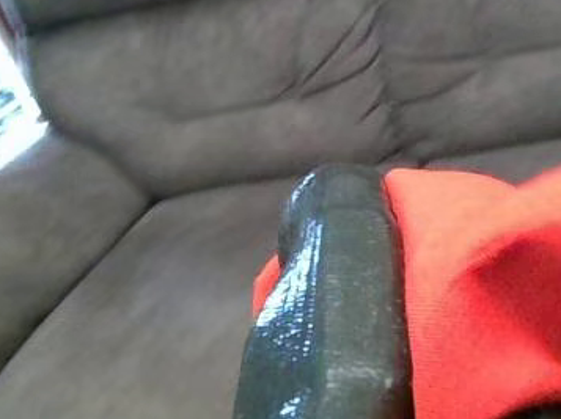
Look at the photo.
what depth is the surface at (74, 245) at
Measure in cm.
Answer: 96.6 centimeters
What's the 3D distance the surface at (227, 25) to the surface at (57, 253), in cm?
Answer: 41.4 centimeters
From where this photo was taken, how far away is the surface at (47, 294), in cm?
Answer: 91.9 centimeters
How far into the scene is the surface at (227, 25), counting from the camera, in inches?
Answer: 37.8 inches
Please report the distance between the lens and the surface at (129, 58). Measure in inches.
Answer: 40.4 inches
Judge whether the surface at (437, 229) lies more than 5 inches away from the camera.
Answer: nope
